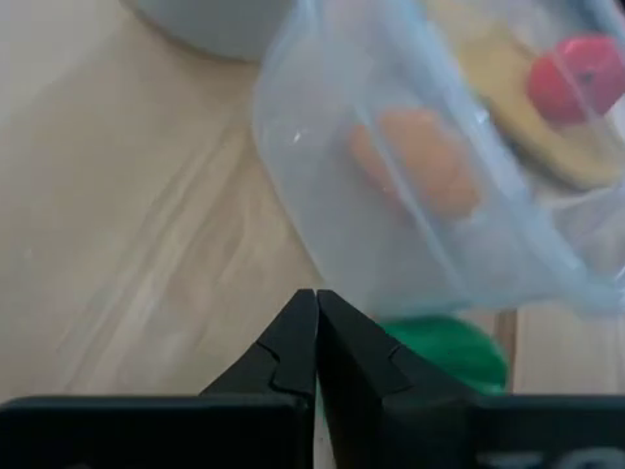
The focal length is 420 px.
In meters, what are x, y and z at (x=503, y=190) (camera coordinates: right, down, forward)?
(0.050, -0.012, 0.115)

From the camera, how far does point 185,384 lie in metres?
0.12

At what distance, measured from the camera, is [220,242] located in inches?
5.72

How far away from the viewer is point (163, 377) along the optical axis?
119mm

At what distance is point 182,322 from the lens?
128mm

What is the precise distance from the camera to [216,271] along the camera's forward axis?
0.461 ft

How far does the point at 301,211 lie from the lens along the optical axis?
0.17 m

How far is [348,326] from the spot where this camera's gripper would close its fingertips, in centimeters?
2.7

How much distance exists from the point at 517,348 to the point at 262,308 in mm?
143

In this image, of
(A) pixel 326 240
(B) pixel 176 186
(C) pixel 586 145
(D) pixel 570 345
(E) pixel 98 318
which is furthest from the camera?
(C) pixel 586 145

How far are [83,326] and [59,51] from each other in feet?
0.31

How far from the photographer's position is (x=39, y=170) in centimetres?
12.0

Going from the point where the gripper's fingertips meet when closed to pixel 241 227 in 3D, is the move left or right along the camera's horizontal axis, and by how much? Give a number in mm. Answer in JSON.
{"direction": "left", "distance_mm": 28}

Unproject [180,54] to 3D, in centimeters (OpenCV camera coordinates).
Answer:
(-5.3, -7.2, 16.5)

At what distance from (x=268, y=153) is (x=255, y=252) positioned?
43 millimetres

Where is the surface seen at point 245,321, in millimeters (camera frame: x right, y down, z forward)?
(-23, 29, 140)

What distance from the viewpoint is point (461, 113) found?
121 mm

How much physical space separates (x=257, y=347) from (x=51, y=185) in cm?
9.0

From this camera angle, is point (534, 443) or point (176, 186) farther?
point (176, 186)

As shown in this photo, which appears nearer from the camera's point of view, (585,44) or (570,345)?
(570,345)

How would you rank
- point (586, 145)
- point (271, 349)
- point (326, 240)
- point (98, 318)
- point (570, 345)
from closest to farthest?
1. point (271, 349)
2. point (98, 318)
3. point (326, 240)
4. point (570, 345)
5. point (586, 145)

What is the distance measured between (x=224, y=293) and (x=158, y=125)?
0.213 feet

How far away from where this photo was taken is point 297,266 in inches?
6.30

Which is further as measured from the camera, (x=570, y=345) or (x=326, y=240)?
(x=570, y=345)

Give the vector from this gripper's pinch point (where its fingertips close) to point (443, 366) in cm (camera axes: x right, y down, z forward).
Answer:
(3.6, 1.9, 1.6)

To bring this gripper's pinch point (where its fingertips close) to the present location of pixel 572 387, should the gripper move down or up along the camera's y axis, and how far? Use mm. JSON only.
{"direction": "down", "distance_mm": 61}

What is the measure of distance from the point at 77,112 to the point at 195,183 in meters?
0.04
